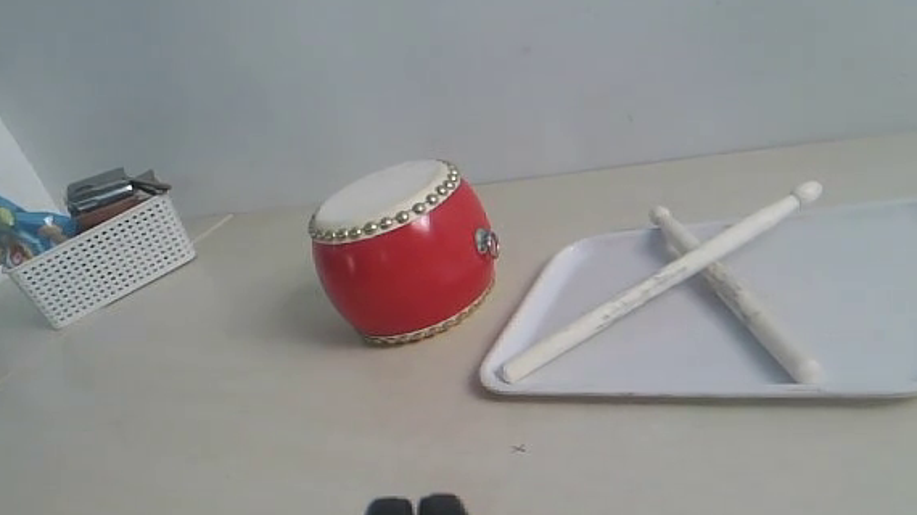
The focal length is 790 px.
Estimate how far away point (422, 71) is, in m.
0.822
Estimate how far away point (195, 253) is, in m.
1.055
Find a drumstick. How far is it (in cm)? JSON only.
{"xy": [763, 221], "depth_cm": 50.7}
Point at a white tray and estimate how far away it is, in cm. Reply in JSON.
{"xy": [834, 271], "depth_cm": 48.5}
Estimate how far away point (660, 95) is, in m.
0.697
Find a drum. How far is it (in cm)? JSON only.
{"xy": [406, 247], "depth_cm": 56.7}
